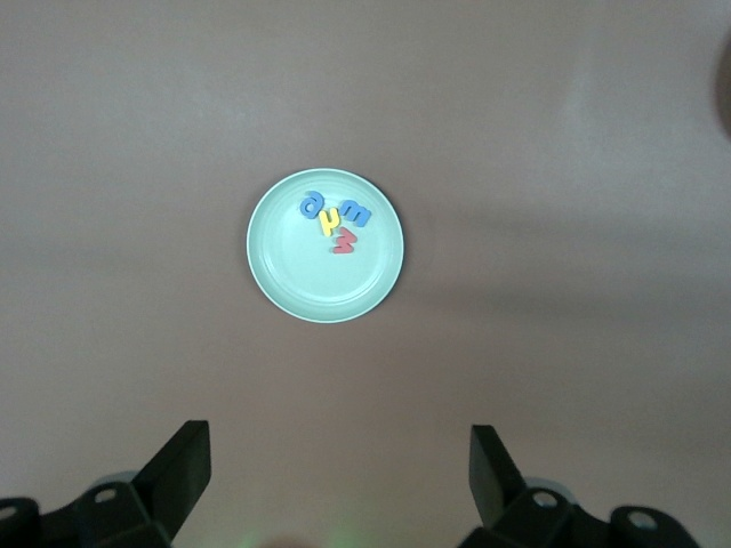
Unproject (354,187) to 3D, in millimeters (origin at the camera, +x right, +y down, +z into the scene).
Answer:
(-18, -115, 559)

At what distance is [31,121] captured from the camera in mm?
545

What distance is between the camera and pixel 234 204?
57.3 centimetres

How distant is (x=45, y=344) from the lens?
0.616m

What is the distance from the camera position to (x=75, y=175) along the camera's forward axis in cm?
56.1

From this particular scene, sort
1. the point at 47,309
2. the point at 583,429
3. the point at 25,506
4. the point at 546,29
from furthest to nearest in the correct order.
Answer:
the point at 583,429 > the point at 47,309 > the point at 546,29 > the point at 25,506

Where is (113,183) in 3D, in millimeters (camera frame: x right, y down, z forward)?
(-328, -123, 564)

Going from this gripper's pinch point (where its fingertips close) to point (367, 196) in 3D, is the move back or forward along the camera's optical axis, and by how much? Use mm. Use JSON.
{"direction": "forward", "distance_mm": 397}

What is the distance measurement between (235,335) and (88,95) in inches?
13.84

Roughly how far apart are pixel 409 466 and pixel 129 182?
560mm

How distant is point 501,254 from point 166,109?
46.6cm

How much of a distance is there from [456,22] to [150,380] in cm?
62.5

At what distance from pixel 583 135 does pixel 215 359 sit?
57.4 cm

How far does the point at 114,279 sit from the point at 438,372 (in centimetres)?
46.4

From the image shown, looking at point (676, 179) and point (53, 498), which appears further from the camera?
point (53, 498)

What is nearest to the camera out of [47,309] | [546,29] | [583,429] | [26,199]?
[546,29]

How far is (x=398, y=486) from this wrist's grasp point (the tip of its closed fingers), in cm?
57.8

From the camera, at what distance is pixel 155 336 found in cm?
61.5

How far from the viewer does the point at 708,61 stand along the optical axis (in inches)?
21.09

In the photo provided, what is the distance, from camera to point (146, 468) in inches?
4.59

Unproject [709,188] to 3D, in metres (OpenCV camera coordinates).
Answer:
(0.446, -0.118, 0.574)

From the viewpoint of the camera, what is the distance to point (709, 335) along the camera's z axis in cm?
62.4

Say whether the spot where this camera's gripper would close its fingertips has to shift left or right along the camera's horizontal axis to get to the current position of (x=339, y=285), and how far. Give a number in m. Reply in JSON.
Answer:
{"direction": "left", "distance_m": 0.029}

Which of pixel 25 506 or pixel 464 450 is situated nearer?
pixel 25 506

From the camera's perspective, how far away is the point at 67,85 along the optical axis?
1.756ft

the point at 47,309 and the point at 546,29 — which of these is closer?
the point at 546,29

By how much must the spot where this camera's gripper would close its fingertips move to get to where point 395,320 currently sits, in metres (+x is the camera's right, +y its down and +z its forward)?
(0.047, -0.005, 0.449)
